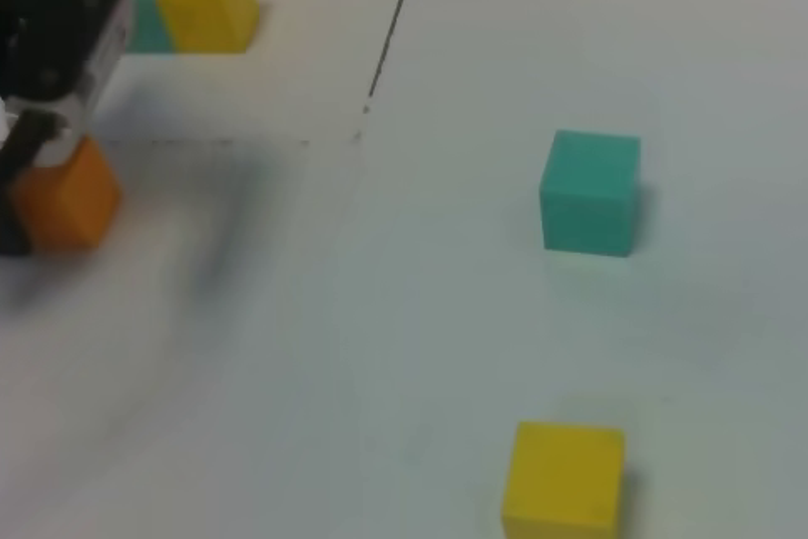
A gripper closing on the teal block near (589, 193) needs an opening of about 4.0 centimeters.
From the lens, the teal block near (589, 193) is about 40.5 centimeters away.
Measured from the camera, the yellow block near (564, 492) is 32.0 centimeters away.
